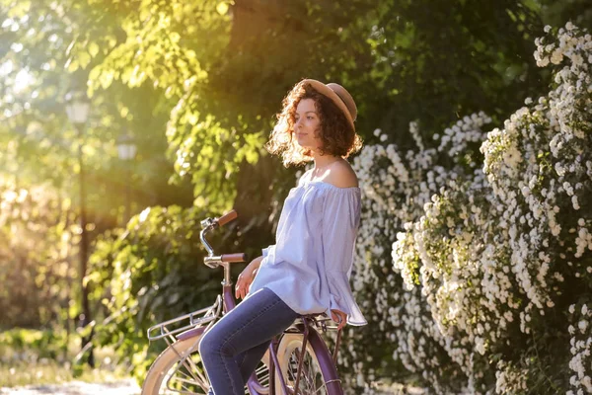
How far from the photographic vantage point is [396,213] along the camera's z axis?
897 cm

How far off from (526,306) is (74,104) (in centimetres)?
1160

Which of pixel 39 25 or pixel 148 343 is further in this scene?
pixel 39 25

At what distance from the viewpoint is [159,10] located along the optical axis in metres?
10.1

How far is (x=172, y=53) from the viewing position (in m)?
10.5

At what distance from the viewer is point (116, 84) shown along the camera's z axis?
50.3 ft

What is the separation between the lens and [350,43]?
33.7 feet

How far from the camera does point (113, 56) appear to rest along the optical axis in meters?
10.8

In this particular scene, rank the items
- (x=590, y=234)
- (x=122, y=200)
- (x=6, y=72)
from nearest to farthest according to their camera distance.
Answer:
1. (x=590, y=234)
2. (x=6, y=72)
3. (x=122, y=200)

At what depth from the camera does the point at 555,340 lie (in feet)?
25.2

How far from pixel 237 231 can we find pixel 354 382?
5.98ft

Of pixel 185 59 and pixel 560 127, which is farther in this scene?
pixel 185 59

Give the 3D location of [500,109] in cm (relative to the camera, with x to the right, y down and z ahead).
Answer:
(180, -78, 1004)

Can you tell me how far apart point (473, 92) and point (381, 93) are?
813 mm

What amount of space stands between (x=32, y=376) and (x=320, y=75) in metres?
6.96

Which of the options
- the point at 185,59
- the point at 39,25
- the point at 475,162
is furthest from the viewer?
the point at 39,25

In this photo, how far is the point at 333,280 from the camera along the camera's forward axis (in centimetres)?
486

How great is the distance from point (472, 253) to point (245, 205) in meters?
3.57

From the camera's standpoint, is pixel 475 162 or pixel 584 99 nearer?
pixel 584 99

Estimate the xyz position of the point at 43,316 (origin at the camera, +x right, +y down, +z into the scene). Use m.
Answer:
(-6.27, 2.96, 28.39)

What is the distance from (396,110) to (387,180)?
0.91m

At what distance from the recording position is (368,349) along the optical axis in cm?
939

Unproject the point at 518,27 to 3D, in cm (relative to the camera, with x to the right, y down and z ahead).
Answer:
(207, -158, 1063)
